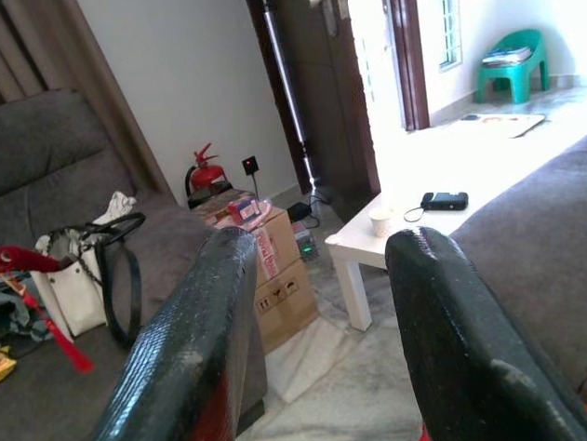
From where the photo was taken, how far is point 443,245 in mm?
84

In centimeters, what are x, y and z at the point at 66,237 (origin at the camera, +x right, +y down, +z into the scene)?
(-55.2, 4.2, 91.5)

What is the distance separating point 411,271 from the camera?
0.083 m

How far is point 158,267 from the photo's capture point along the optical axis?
76.6 centimetres

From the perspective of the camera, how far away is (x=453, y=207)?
3.298ft

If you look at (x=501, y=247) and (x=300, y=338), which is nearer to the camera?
(x=501, y=247)

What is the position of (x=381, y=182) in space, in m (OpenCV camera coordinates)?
(0.298, -0.126, 1.273)

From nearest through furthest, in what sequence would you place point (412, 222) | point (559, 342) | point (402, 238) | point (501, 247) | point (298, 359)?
point (402, 238) → point (559, 342) → point (501, 247) → point (412, 222) → point (298, 359)

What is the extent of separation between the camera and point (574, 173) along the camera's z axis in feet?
2.094

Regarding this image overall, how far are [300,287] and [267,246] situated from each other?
19.5 cm

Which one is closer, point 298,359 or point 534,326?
point 534,326

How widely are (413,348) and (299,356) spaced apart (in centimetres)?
113.8

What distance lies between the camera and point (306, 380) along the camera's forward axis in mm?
1070

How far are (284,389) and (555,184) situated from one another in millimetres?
839

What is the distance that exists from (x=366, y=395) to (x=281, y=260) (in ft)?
1.441

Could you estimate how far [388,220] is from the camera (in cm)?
97.7

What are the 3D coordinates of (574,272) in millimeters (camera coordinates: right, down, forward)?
(352, 65, 467)

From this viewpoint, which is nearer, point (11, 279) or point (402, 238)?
point (402, 238)

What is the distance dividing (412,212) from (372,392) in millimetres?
493

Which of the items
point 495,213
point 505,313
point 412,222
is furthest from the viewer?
point 412,222

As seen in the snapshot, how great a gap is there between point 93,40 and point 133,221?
72.4cm

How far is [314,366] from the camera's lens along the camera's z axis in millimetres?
1107

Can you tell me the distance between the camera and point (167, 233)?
838 mm
